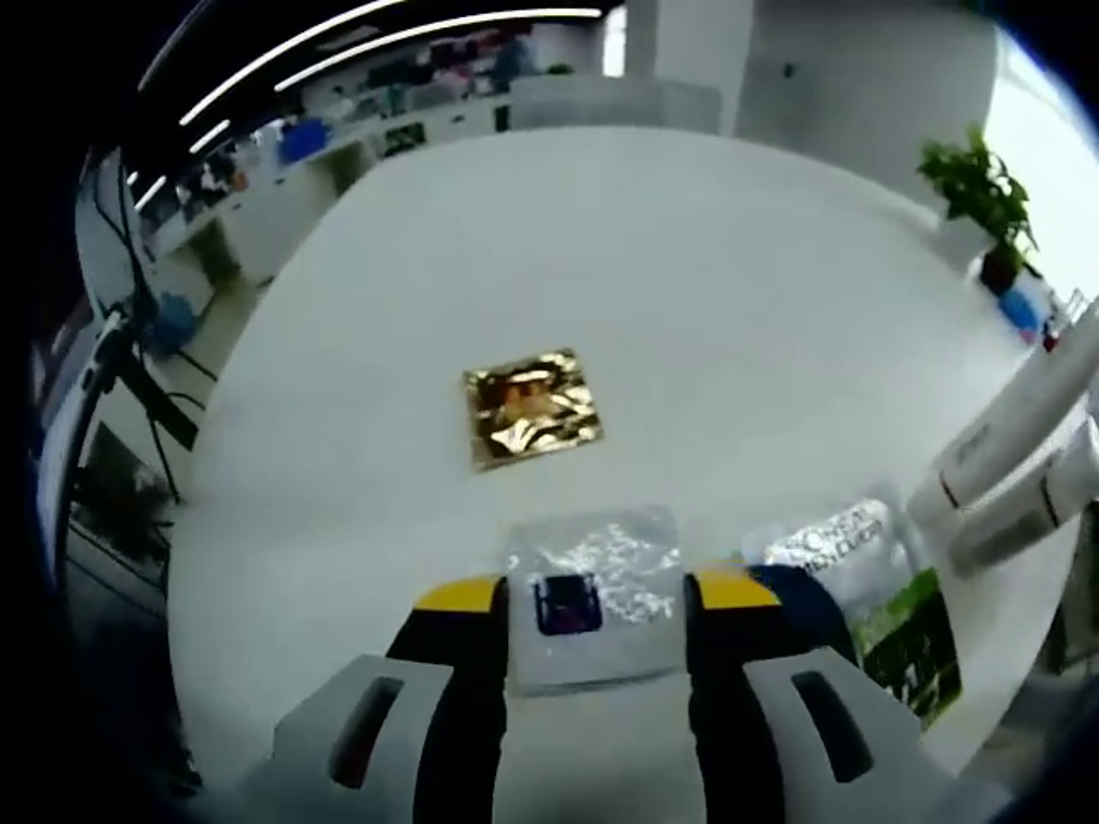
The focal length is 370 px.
How far is the white table at (687, 292) from me, looking through this camera? Answer: 9.5in
How far is the dark green sachet at (868, 601) from me, looking through this camera? Answer: 4.6in
How far is the gold sachet at (531, 407) from me, looking through this camera? Answer: 7.2in
How wide is the gold sachet at (531, 407) where the fingers would close on it? Answer: 2.5in
What is the true 3D distance from the white table at (687, 292) to the gold sachet at (531, 407)? Answer: 5.6in
